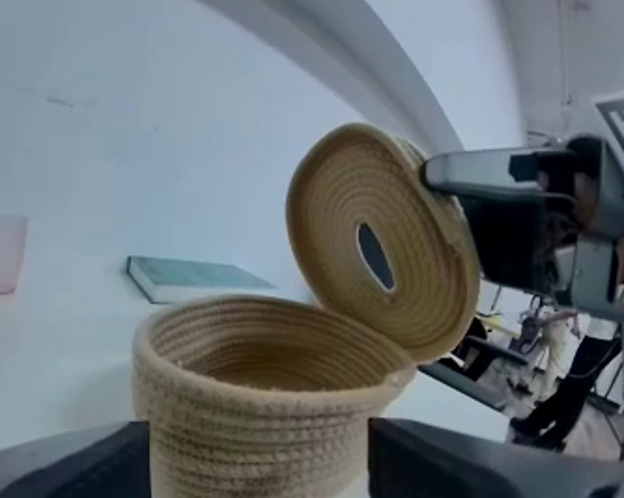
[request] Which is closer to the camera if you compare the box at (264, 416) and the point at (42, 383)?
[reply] the box at (264, 416)
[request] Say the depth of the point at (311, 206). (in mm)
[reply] 287 mm
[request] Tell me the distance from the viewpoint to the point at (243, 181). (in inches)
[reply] 24.8 in
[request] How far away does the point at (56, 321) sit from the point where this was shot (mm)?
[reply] 228 mm
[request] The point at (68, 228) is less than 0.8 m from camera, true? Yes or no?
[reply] yes
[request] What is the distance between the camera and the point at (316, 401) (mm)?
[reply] 105 mm
